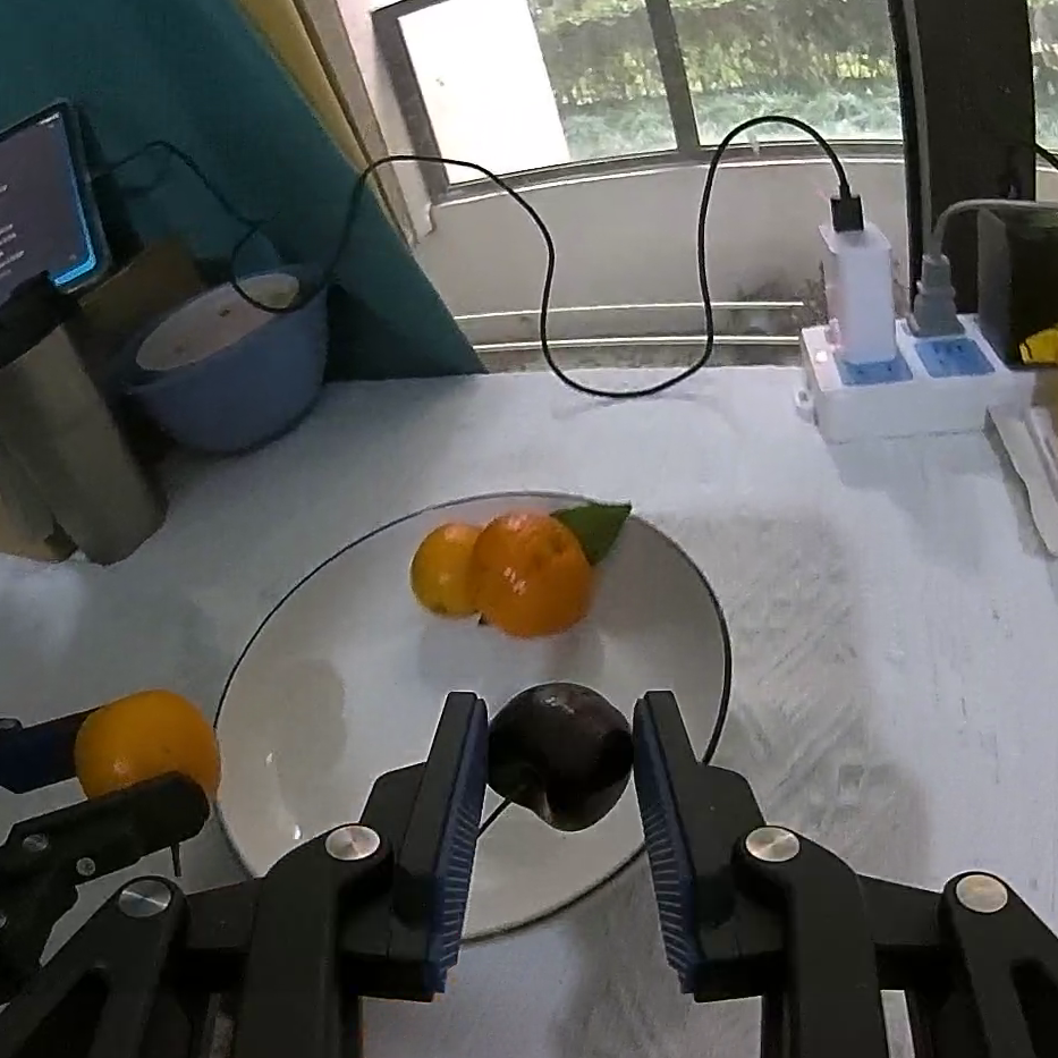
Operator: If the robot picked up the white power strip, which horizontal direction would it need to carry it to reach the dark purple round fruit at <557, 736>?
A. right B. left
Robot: B.
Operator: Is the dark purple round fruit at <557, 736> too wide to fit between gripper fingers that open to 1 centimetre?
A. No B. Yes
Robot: B.
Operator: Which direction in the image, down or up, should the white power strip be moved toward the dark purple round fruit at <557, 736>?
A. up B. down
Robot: B.
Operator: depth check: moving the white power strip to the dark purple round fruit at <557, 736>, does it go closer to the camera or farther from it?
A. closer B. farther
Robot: A.
